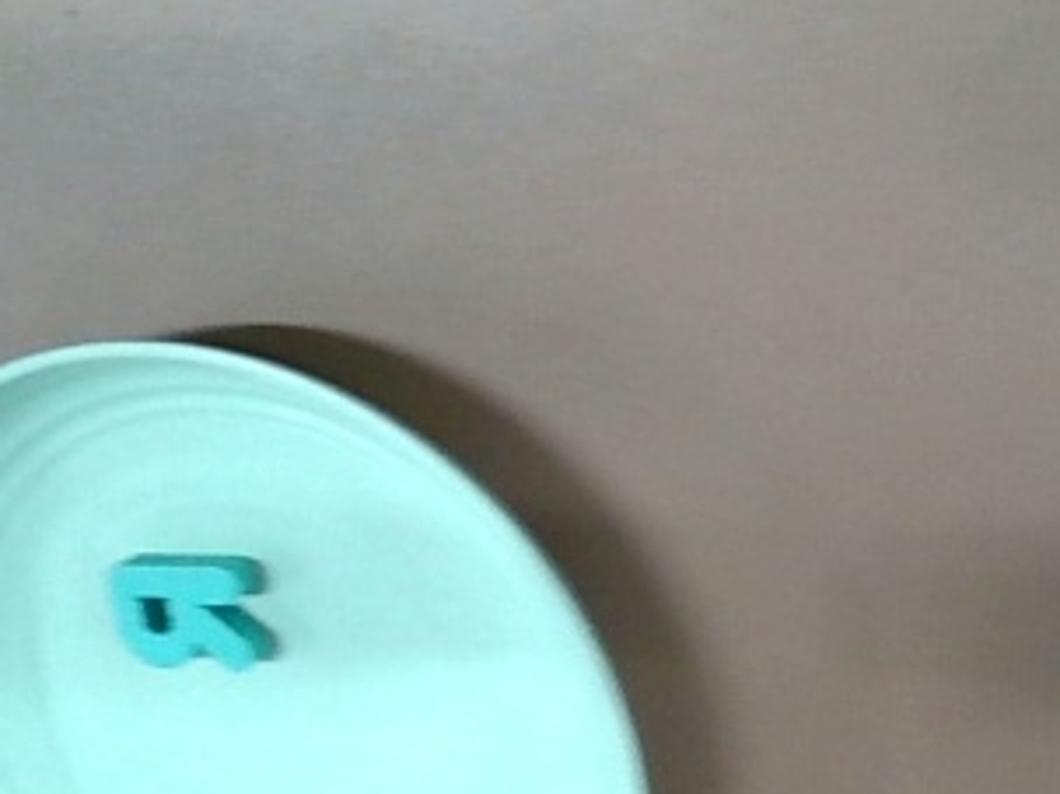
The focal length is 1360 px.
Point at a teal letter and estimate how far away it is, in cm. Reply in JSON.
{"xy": [187, 613], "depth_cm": 30.3}
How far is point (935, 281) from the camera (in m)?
0.250
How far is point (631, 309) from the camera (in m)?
0.267
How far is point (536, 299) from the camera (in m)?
0.271
